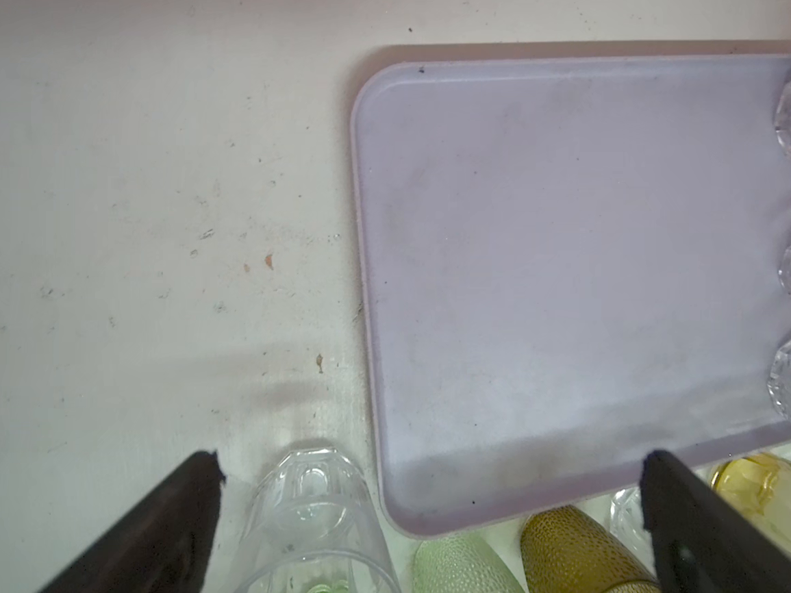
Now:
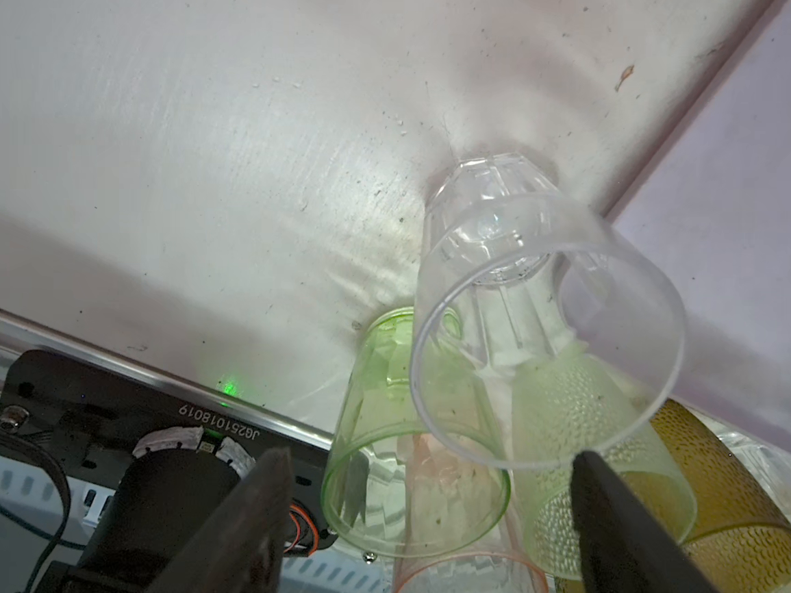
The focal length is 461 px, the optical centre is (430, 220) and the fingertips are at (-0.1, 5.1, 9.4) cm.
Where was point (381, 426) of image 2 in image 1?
out of view
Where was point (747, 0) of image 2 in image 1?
[353, 276]
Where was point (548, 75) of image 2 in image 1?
[272, 398]
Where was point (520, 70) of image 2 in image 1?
[253, 409]
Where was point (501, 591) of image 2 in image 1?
out of view
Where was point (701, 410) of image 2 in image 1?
[576, 498]
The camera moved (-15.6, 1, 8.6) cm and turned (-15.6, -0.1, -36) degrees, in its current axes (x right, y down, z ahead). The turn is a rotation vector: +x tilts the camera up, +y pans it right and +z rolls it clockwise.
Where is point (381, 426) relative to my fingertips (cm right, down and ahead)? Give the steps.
Match in image 1: out of view, so can't triangulate
Depth ≈ 16.7 cm
Right of the camera ≈ -1.8 cm
Down from the camera ≈ 7.0 cm
Offset = (right, down, depth) − fingertips = (-1.8, 7.0, 16.7) − (-0.1, 5.1, 9.4) = (-1.7, 1.9, 7.3) cm
Is that point where the fingertips would close? no
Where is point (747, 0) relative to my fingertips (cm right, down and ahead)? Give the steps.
Match in image 1: (353, 276)
Lens distortion: small
Without the rotation = (353, 276) rotated by (15.6, 0.1, 36) degrees = (373, 101)
Shift in x = 373 − 747 = -374 px
Pixels from centre = 373 − 430 = -57 px
Depth = (focal length × move right − pixels from centre × move ahead) ÷ shift = (461 × (-15.6) − (-57) × 8.6) ÷ (-374) = (-7191.6 − (-490.2)) ÷ (-374) = -6701.4 ÷ (-374) = 17.9 cm
Right of the camera ≈ 12.3 cm
Down from the camera ≈ -8.0 cm
Offset = (right, down, depth) − fingertips = (12.3, -8.0, 17.9) − (-0.1, 5.1, 9.4) = (12.4, -13.1, 8.5) cm
Is that point where the fingertips would close? no
